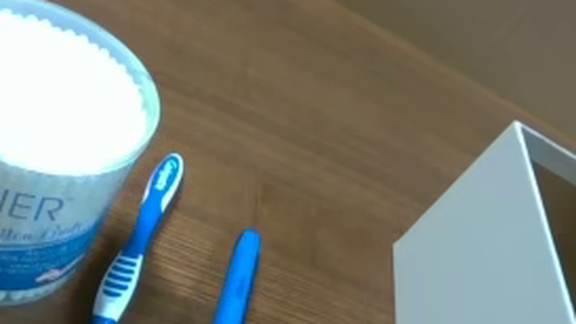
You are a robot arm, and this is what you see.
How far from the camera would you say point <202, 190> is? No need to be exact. roughly 14 inches
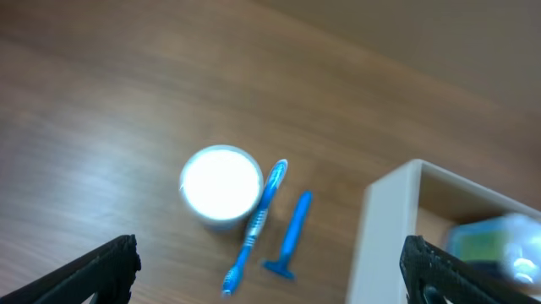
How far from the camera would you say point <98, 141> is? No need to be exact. roughly 14 inches
